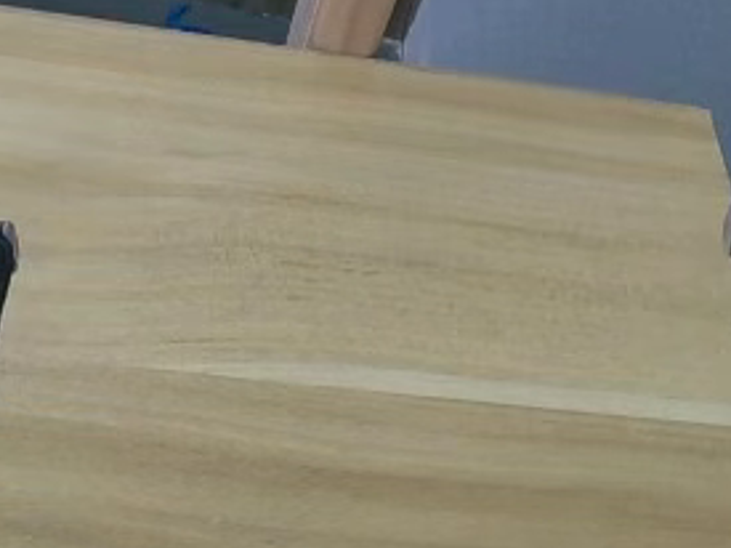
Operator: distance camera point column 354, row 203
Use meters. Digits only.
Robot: 0.235
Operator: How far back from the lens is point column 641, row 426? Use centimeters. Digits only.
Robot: 21.5
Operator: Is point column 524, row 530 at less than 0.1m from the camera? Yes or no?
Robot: No
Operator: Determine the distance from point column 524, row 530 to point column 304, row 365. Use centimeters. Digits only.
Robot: 5.0
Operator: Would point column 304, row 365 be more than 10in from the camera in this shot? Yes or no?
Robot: No
